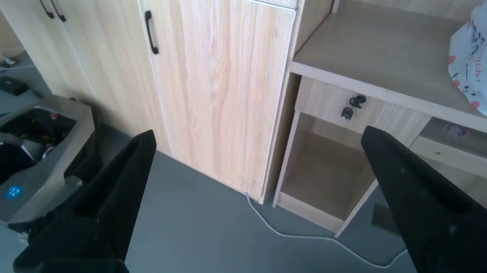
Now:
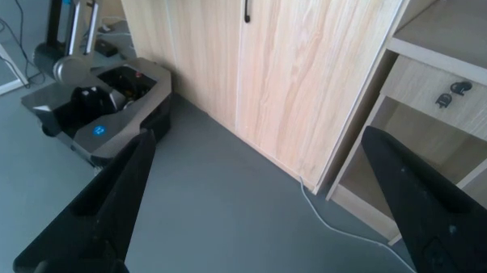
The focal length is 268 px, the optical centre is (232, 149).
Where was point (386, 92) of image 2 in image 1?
[299, 109]
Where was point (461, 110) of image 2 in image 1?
[362, 119]
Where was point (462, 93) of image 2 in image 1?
[359, 106]
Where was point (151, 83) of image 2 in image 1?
[70, 123]
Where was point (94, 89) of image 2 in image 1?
[1, 143]
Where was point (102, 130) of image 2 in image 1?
[17, 190]
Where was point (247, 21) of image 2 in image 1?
[156, 52]
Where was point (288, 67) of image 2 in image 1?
[206, 93]
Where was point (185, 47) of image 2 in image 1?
[100, 79]
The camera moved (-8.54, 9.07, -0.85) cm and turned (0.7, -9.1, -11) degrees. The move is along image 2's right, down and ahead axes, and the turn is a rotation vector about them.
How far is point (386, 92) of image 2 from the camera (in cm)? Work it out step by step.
In image 1: (299, 109)
Lens distortion: small
With the camera's turn undone = (299, 109) rotated by (-0.7, 9.1, 11) degrees = (353, 129)
Shift in y = 129 − 92 = 37 px
Pixels from centre = 129 − 149 = -20 px
Depth = (focal length × move down − pixels from centre × move ahead) / shift = (268 × 9.07 − (-20) × (-0.85)) / 37 = (2430.76 − 17) / 37 = 2413.76 / 37 = 65.2 cm
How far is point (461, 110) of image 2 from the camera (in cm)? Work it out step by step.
In image 1: (362, 119)
Lens distortion: small
With the camera's turn undone = (362, 119) rotated by (-0.7, 9.1, 11) degrees = (423, 152)
Shift in y = 152 − 110 = 42 px
Pixels from centre = 152 − 149 = 3 px
Depth = (focal length × move down − pixels from centre × move ahead) / shift = (268 × 9.07 − 3 × (-0.85)) / 42 = (2430.76 − (-2.55)) / 42 = 2433.31 / 42 = 57.9 cm
